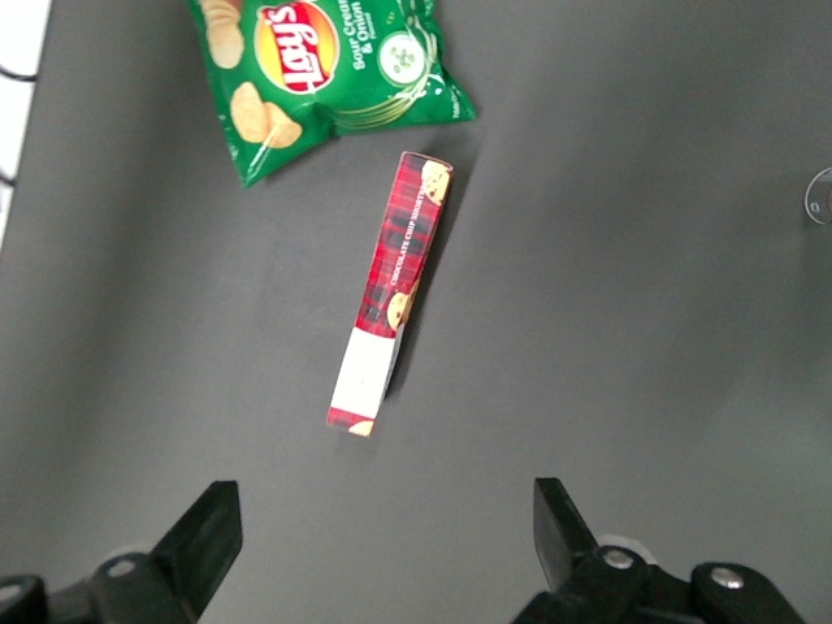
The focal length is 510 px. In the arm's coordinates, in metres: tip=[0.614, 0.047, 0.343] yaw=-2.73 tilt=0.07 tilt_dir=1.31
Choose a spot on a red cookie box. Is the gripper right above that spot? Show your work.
Red cookie box: at (391, 293)
Going straight down, the gripper lands at: (420, 296)
Gap right in the image ≈ -0.020 m
Gap up in the image ≈ 0.019 m
Image right, in the arm's axes = (cos(yaw), sin(yaw)) = (cos(-2.73), sin(-2.73)) = (-0.916, -0.400)
Image up, in the arm's axes = (-sin(yaw), cos(yaw)) = (0.400, -0.916)
Move = gap right × image right + gap up × image up = -0.020 × (-0.916, -0.400) + 0.019 × (0.400, -0.916) = (0.026, -0.009) m
Goal = tip + move = (0.614, 0.047) + (0.026, -0.009) = (0.640, 0.038) m
Distance to move = √(0.026² + (-0.009)²) = 0.028 m
Lined up (within 0.02 m)? 0.028 ≥ 0.02, so no
